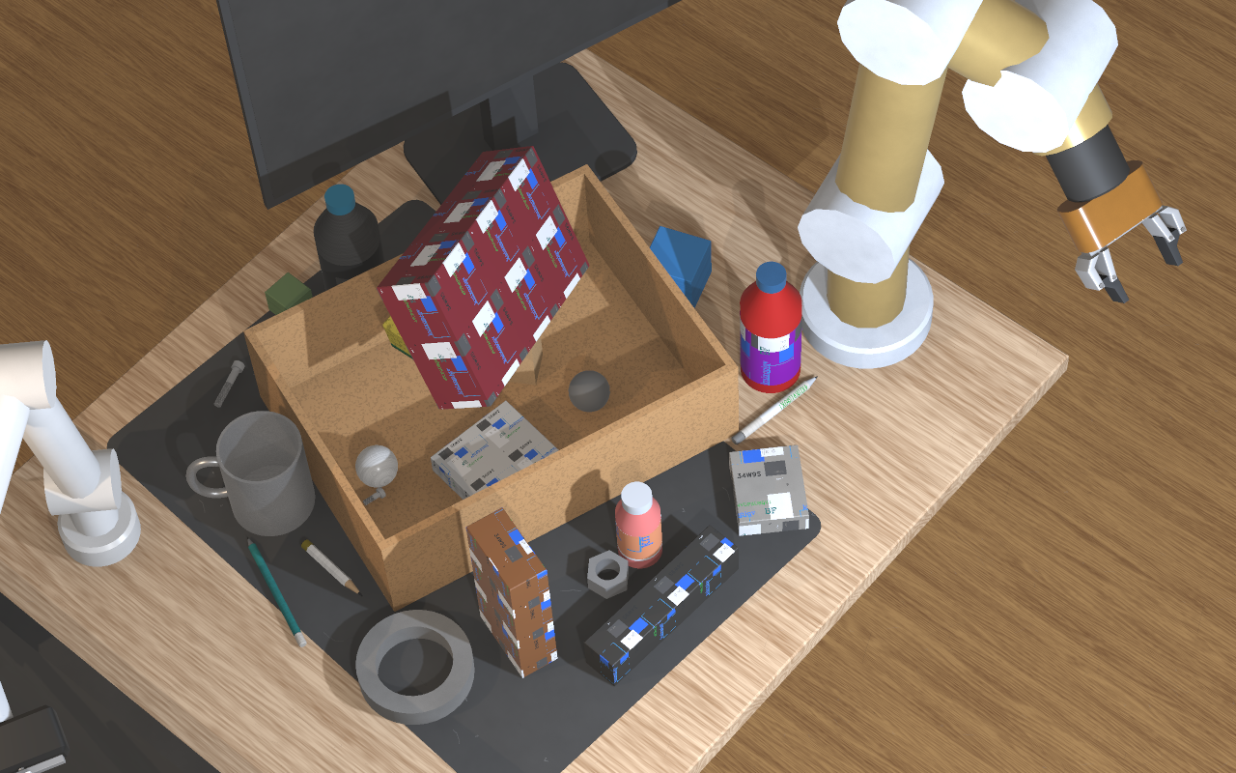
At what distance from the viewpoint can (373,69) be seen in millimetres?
2900

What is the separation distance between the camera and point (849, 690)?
12.351 feet

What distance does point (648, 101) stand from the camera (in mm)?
3185

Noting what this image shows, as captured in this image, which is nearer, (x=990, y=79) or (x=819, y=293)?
(x=990, y=79)

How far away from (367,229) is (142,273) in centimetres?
133.5

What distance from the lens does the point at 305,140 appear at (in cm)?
292.3

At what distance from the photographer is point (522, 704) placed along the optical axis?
2777 mm

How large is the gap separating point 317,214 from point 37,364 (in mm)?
676

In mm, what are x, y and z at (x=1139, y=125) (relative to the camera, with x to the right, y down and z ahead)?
(776, -388, 4264)

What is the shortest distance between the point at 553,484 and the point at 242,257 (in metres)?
1.487

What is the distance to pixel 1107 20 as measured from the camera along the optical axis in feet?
8.684

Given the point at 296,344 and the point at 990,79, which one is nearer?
the point at 990,79

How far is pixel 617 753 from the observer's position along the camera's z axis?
108.05 inches

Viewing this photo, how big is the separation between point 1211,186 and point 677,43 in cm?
83.3

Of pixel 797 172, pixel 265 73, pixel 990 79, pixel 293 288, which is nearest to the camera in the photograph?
pixel 990 79

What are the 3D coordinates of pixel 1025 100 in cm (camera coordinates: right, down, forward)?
(37.2, -26.1, 261.3)

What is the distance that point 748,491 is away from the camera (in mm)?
2869
